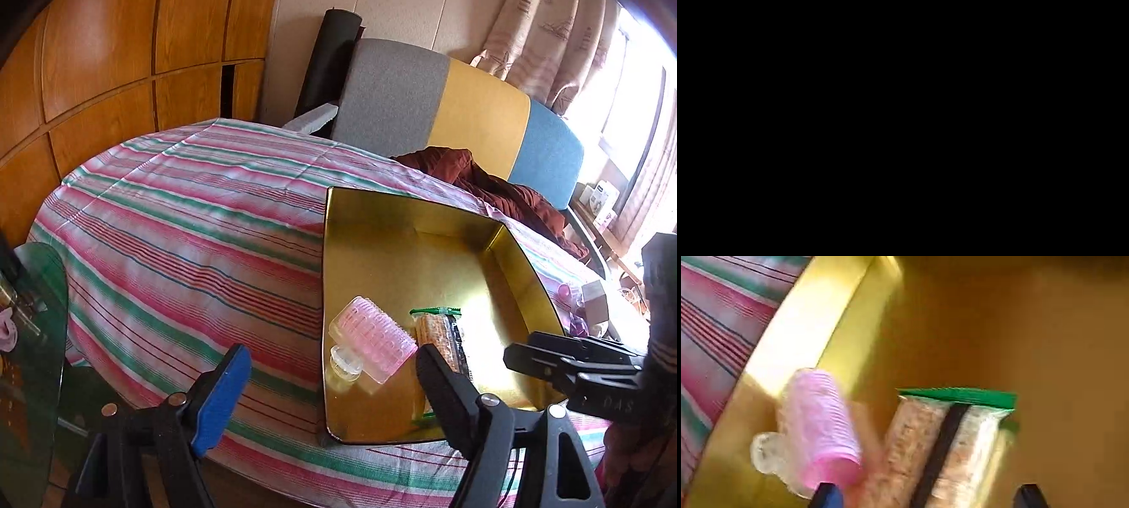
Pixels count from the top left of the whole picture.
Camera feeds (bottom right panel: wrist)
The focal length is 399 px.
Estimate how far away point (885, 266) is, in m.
0.303
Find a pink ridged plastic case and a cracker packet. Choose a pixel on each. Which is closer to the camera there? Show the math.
Pink ridged plastic case: pixel (825, 426), depth ≈ 19.4 cm
Cracker packet: pixel (928, 490), depth ≈ 16.8 cm
Depths: 16.8 < 19.4
Answer: cracker packet
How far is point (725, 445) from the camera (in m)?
0.208
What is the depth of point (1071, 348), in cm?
21.3
